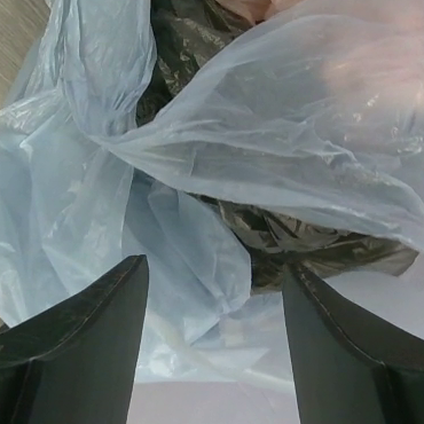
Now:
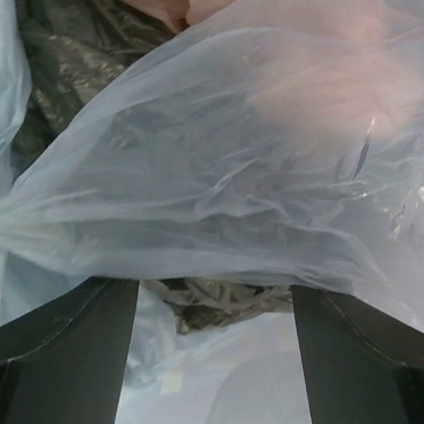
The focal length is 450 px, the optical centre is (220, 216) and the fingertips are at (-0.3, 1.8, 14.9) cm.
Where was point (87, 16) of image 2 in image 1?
[201, 7]
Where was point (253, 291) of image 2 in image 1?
[318, 234]
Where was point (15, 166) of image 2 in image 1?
[139, 118]
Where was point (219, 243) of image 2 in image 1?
[301, 182]
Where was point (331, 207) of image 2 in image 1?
[391, 161]
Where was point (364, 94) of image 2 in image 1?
[414, 64]
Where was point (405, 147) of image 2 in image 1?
out of view
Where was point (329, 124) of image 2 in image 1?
[387, 85]
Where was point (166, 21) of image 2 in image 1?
[250, 19]
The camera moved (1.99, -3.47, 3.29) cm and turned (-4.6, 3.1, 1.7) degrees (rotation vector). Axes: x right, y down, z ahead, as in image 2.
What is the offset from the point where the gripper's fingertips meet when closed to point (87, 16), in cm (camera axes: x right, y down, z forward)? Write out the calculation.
In image 1: (201, 7)
Lens distortion: small
With the camera's turn undone = (201, 7) rotated by (4.6, -3.1, -1.7) degrees = (168, -39)
Parallax in x = 168 - 87 = 81 px
Pixels from centre = 168 - 220 = -52 px
Depth = (focal length · move right - pixels from centre · move ahead) / parallax = (450 · 1.99 - (-52) · 3.29) / 81 = (895.5 - (-171.08)) / 81 = 1066.58 / 81 = 13.2 cm
Right of the camera = (x - centre x) · depth / focal length = (87 - 220) · 13.2 / 450 = -3.9 cm
Down from the camera = (y - centre y) · depth / focal length = (16 - 216) · 13.2 / 450 = -5.9 cm
Offset = (right, down, depth) - fingertips = (-3.9, -5.9, 13.2) - (-0.3, 1.8, 14.9) = (-3.6, -7.7, -1.7) cm
Between the fingers? no
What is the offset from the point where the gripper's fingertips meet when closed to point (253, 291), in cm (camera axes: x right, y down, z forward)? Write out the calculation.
In image 1: (318, 234)
Lens distortion: small
With the camera's turn undone = (318, 234) rotated by (4.6, -3.1, -1.7) degrees = (293, 195)
Parallax in y = 195 - 291 = -96 px
Pixels from centre = 195 - 216 = -21 px
Depth = (focal length · move down - pixels from centre · move ahead) / parallax = (450 · (-3.47) - (-21) · 3.29) / (-96) = (-1561.5 - (-69.09)) / (-96) = -1492.41 / (-96) = 15.5 cm
Right of the camera = (x - centre x) · depth / focal length = (253 - 220) · 15.5 / 450 = 1.1 cm
Down from the camera = (y - centre y) · depth / focal length = (291 - 216) · 15.5 / 450 = 2.6 cm
Offset = (right, down, depth) - fingertips = (1.1, 2.6, 15.5) - (-0.3, 1.8, 14.9) = (1.4, 0.8, 0.6) cm
Between the fingers? yes
